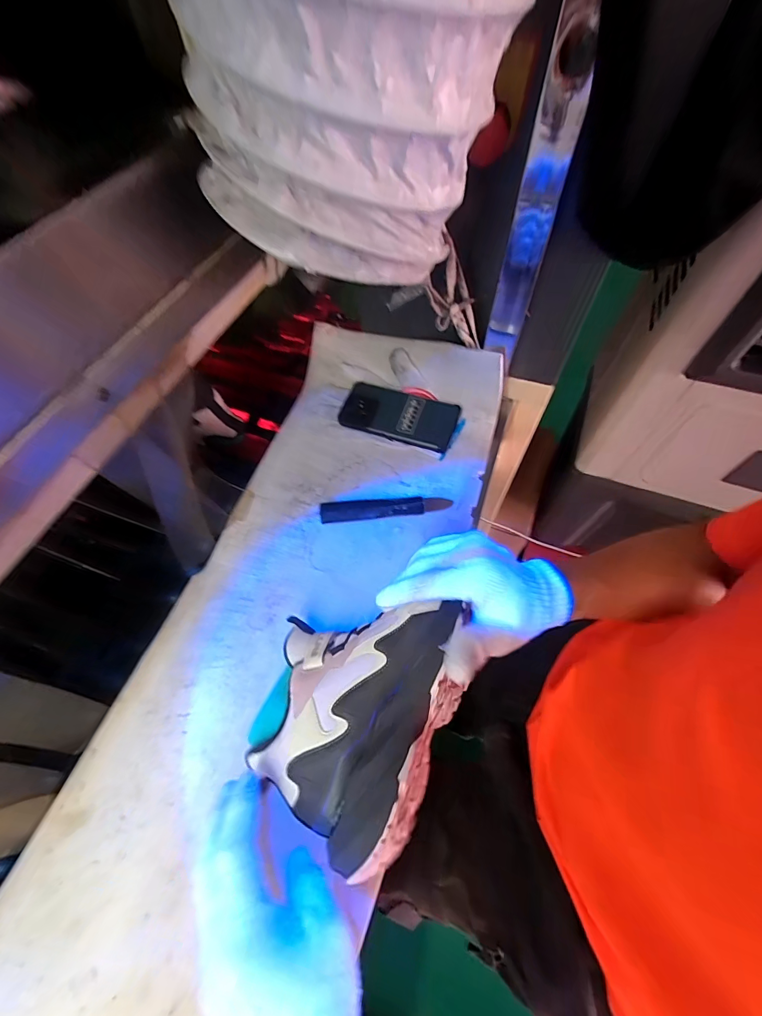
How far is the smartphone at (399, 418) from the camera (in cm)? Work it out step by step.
Edges: (344, 401), (455, 432)
Real size parallel to the image plane: about 16.4 cm
Apparent size = sqrt((455 - 344)^2 + (432 - 401)^2) = 115 px
Focal length: about 390 px
Distance = focal length * real size / apparent size = 390 * 16.4 / 115 = 55.6 cm
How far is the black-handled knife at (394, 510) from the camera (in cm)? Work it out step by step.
Edges: (319, 514), (452, 503)
Real size parallel to the image plane: about 16.9 cm
Apparent size = sqrt((452 - 319)^2 + (514 - 503)^2) = 133 px
Distance = focal length * real size / apparent size = 390 * 16.9 / 133 = 49.6 cm
